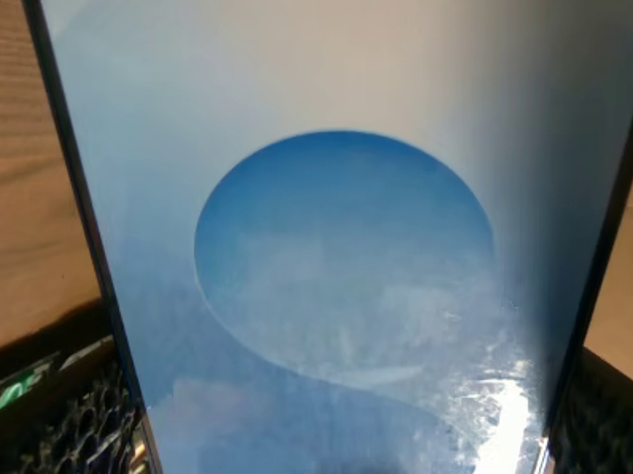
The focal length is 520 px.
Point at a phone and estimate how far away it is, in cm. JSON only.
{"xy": [352, 77], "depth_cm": 6.3}
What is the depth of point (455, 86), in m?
0.06
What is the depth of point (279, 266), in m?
0.07
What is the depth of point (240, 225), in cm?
7.2
